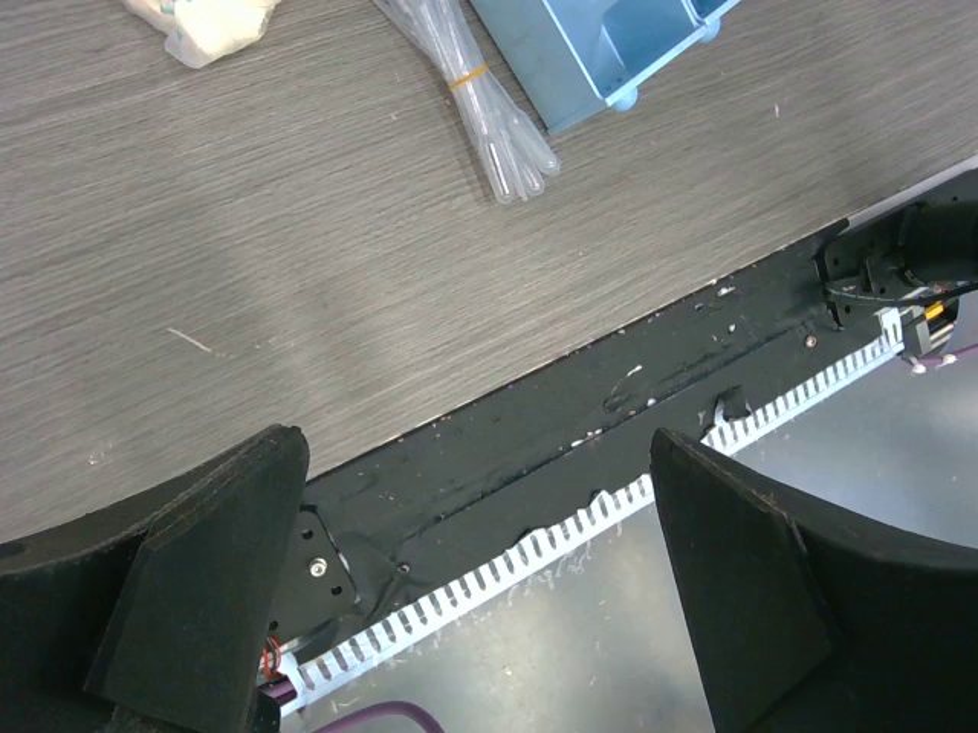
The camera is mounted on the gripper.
(1) how far in front of the tool tip is the plastic packet at (511, 145), along the approach
Measure in inches. Return JSON.
Solution: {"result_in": 9.3}
(2) Please say if the plastic packet at (511, 145) is on the left or right of the tool. Return JSON.
Solution: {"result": "right"}
